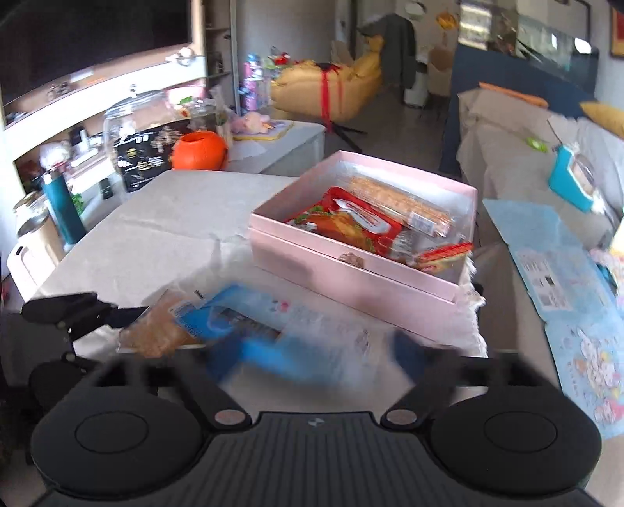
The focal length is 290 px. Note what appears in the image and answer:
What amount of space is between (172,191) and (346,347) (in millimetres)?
387

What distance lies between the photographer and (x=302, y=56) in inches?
133.36

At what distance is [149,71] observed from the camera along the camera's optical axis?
1506mm

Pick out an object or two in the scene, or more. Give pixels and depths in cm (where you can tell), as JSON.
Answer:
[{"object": "bun", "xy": [155, 332], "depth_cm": 20.0}, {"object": "long biscuit pack", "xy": [397, 203], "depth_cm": 31.6}, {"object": "blue bag", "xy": [272, 335]}, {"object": "open pink box", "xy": [390, 288], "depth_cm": 22.6}, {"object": "red packet", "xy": [351, 226], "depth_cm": 29.1}]

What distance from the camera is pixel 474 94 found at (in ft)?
4.04

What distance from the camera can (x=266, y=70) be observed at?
290.8cm

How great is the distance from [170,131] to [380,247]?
2.299ft

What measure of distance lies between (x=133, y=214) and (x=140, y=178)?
1.335 ft

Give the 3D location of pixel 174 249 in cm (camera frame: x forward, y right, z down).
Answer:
(32.7, -17.3, -1.8)

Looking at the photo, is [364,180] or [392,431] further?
[364,180]

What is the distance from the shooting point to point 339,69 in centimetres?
152.0

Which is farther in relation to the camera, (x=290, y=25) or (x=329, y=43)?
(x=329, y=43)

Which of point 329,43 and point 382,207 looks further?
point 329,43

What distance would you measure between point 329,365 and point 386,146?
2131mm

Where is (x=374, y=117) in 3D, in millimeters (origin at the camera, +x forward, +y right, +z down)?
(2666, 592, -1483)

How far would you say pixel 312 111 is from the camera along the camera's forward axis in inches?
65.24

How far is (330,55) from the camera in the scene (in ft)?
12.72

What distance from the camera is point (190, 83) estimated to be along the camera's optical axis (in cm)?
185.5
